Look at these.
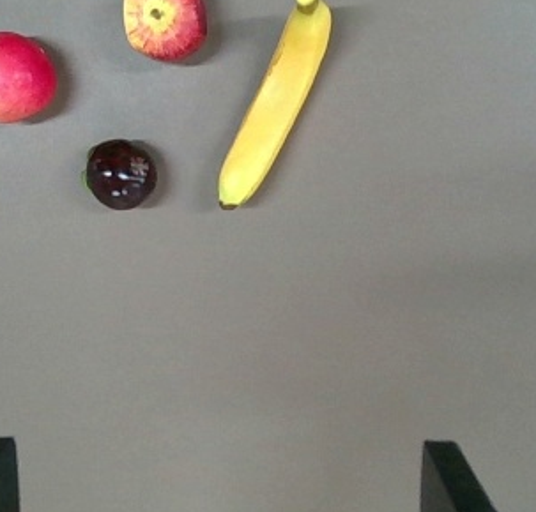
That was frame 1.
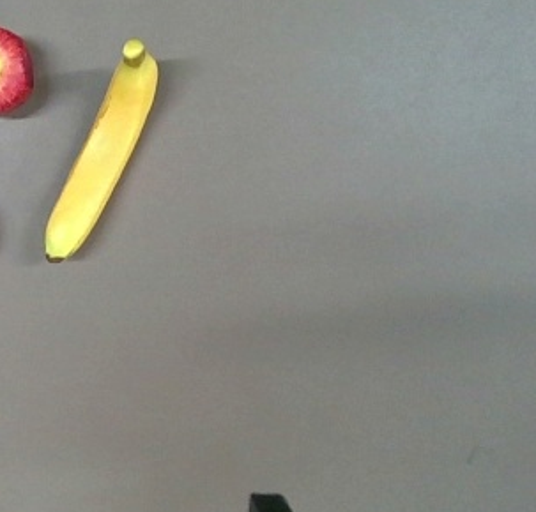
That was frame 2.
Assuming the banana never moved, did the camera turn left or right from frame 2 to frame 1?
Left
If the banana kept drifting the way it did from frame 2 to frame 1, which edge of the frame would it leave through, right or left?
Right
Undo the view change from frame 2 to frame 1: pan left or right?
Right
